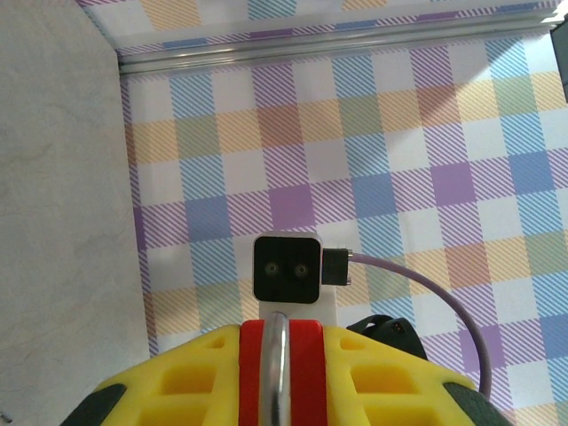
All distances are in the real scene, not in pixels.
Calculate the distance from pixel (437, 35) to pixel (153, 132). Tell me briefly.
approx 65.5 cm
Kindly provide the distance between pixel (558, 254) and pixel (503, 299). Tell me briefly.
15.8 cm or so.
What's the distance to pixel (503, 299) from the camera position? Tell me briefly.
Looks like 73.3 cm.
